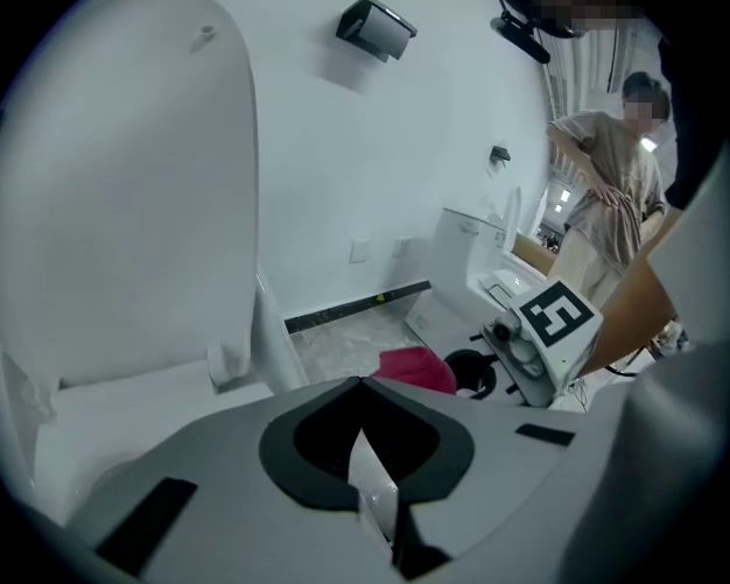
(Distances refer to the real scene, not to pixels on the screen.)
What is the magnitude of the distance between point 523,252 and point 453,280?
56.68 inches

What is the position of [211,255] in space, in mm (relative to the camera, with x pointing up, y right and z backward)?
(31, -130, -119)

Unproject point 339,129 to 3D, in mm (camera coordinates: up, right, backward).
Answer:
(450, -68, -384)

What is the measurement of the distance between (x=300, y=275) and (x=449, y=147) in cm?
86.9

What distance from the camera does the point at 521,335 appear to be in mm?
132

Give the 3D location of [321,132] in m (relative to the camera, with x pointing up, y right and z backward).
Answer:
(0.424, -0.114, -0.364)

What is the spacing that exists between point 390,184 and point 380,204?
0.083m

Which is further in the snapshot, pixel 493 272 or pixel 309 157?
pixel 493 272

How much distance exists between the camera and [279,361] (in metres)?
0.160

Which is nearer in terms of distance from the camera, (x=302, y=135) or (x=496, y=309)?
(x=302, y=135)

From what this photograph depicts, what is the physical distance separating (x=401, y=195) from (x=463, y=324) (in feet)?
1.961

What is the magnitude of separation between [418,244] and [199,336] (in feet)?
3.085

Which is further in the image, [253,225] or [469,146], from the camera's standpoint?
[469,146]

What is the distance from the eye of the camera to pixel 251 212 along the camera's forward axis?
12.0 cm

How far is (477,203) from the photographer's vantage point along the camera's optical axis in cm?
105.5

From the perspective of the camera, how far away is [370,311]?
93.8 centimetres

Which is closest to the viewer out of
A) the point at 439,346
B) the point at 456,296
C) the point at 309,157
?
the point at 309,157

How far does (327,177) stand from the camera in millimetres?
456

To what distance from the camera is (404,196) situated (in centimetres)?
66.7

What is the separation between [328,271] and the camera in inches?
26.06

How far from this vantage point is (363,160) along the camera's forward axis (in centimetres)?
48.0

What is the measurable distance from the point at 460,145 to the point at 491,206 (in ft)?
2.737

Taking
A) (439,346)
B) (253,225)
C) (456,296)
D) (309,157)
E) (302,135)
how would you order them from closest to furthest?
(253,225) → (302,135) → (309,157) → (456,296) → (439,346)
